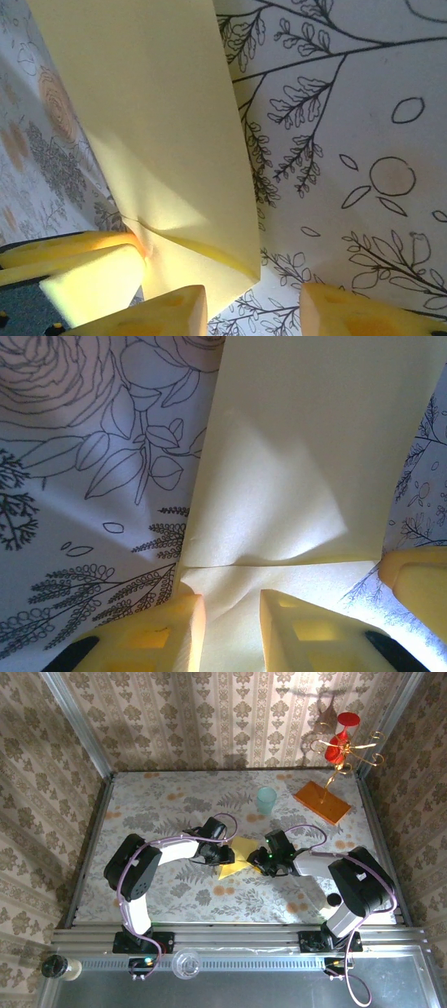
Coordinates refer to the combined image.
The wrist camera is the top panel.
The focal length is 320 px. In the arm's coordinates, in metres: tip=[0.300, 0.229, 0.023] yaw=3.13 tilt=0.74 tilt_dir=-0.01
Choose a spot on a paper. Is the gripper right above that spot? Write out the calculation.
Paper: pixel (151, 106)
Where the gripper would land: (277, 278)
Error right in the image ≈ -0.048 m
Error up in the image ≈ 0.049 m
Image right, in the arm's axes = (cos(yaw), sin(yaw)) = (cos(3.13), sin(3.13)) = (-1.000, 0.012)
Image up, in the arm's axes = (-sin(yaw), cos(yaw)) = (-0.012, -1.000)
Move = error right × image right + error up × image up = -0.048 × (-1.000, 0.012) + 0.049 × (-0.012, -1.000) = (0.047, -0.050) m
New position = tip + move = (0.300, 0.229) + (0.047, -0.050) = (0.347, 0.179) m
Length of the move = √(0.047² + (-0.050)²) = 0.069 m
Lined up (within 0.02 m)? 0.069 ≥ 0.02, so no
